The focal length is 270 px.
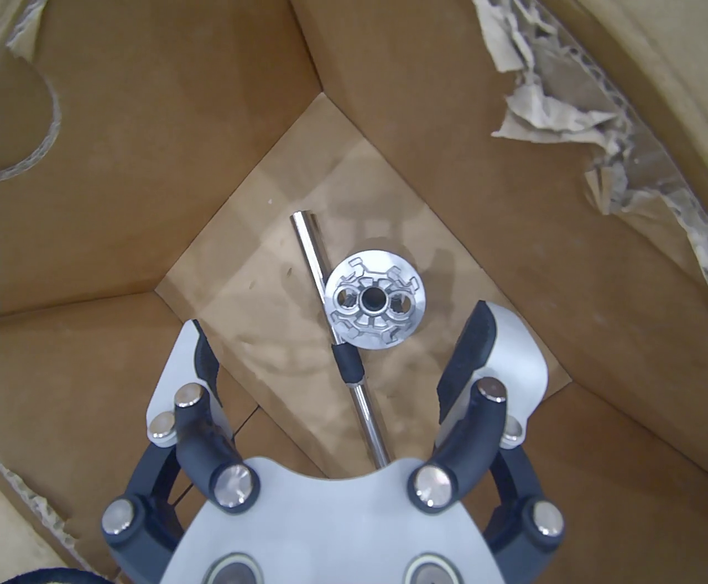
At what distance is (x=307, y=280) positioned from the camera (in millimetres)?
213

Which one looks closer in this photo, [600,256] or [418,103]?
[600,256]

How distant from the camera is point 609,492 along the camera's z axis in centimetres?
12.6

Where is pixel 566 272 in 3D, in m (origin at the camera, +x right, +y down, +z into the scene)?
(0.086, -0.008, 0.102)

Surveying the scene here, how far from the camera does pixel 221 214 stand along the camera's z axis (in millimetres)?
215

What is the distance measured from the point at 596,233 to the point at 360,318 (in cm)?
11.0

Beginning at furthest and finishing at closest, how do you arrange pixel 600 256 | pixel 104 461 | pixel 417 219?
pixel 417 219 → pixel 104 461 → pixel 600 256

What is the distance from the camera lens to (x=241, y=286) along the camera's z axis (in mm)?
223

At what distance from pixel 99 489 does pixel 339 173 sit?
0.748ft

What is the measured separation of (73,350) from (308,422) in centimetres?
17.1

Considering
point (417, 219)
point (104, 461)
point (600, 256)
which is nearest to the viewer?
point (600, 256)

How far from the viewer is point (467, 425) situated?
0.07 meters

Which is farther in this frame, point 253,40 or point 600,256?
point 253,40

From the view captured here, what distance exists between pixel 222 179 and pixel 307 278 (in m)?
0.10

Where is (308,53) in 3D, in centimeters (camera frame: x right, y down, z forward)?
(-2.3, -14.2, 15.0)

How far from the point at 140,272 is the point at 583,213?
0.26 metres

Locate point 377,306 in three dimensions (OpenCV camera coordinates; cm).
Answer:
(1.6, 0.9, 15.3)

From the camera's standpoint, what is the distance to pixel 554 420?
183 mm

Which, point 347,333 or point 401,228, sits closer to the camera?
point 347,333

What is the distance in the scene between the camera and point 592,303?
10.0 centimetres

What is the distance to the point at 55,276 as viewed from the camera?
0.466 feet

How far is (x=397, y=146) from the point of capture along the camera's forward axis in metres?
0.15

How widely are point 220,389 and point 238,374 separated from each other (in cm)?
1.9
